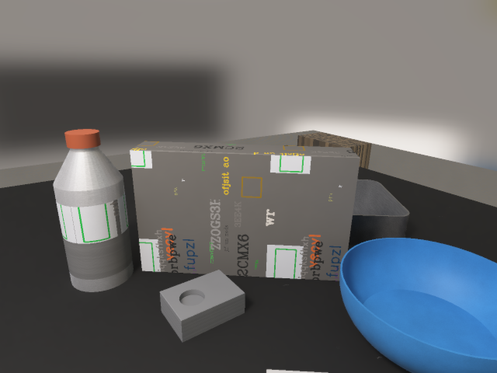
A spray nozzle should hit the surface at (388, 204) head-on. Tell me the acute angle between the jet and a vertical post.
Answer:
90°
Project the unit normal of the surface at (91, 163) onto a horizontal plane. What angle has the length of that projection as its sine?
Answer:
59°
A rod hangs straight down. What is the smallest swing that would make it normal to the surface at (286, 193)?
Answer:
90°
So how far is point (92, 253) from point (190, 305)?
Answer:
11.3 cm
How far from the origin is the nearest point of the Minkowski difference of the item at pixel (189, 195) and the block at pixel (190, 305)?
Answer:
2.2 cm
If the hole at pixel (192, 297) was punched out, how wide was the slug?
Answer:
2.3 cm
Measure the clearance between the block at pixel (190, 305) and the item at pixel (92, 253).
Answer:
6.7 cm
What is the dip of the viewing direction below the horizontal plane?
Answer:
20°
